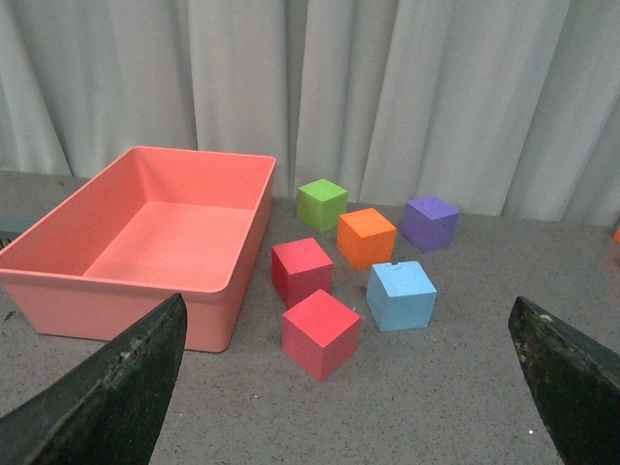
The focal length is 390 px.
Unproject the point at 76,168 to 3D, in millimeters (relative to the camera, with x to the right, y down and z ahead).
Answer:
(-477, -144, 784)

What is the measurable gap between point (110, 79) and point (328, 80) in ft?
1.30

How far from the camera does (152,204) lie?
2.245 feet

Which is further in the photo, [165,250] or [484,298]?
[165,250]

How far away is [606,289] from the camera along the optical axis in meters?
0.56

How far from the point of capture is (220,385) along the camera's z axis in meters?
0.39

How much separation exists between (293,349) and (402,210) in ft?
1.31

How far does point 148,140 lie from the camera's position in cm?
70.4

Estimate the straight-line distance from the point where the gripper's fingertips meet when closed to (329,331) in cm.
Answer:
29.5

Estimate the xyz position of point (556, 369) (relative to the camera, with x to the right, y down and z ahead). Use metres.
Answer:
(0.053, 0.028, 0.083)

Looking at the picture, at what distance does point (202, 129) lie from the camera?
0.70m

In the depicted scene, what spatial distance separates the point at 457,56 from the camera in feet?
1.95

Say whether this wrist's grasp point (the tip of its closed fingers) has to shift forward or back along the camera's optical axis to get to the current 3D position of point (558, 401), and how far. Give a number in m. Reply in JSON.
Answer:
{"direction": "back", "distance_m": 0.019}

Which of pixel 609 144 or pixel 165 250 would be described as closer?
pixel 165 250

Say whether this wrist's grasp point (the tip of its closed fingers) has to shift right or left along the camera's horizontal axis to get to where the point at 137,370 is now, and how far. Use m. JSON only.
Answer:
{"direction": "left", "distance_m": 0.044}

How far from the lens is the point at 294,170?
0.73 meters

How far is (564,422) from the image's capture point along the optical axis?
0.266ft

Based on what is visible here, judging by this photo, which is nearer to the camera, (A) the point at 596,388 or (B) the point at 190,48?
(A) the point at 596,388

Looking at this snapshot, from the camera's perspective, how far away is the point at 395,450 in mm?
347

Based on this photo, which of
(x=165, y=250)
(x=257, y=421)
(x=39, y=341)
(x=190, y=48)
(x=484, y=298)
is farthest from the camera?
(x=190, y=48)

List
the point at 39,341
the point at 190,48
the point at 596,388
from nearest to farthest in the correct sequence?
the point at 596,388, the point at 39,341, the point at 190,48

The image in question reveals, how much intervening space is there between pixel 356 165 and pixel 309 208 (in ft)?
0.47

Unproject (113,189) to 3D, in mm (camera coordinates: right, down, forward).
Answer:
(-298, -75, 587)

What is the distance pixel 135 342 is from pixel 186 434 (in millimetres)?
324

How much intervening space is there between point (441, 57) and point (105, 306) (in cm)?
56.9

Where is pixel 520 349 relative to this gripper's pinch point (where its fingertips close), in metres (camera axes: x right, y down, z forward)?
(0.042, 0.009, -0.007)

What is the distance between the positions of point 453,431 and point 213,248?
397mm
